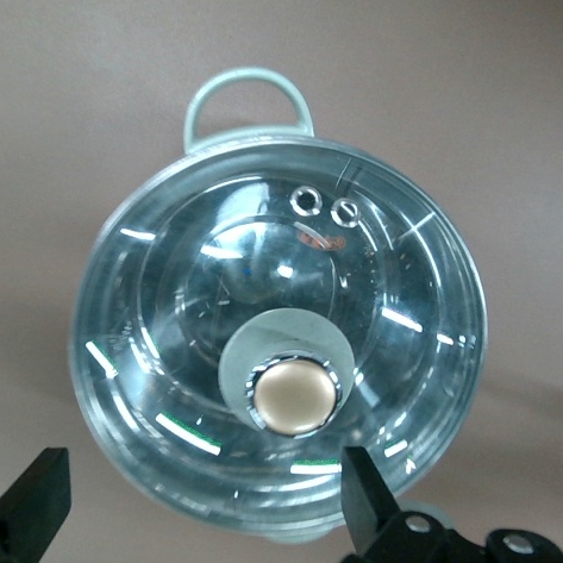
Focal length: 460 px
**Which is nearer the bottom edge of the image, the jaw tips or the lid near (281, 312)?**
The jaw tips.

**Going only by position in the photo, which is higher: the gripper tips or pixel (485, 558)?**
The gripper tips.

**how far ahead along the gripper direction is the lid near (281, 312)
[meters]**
0.083 m.

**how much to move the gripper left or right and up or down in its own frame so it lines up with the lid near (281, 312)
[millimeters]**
Right by 34 mm, up by 39 mm.

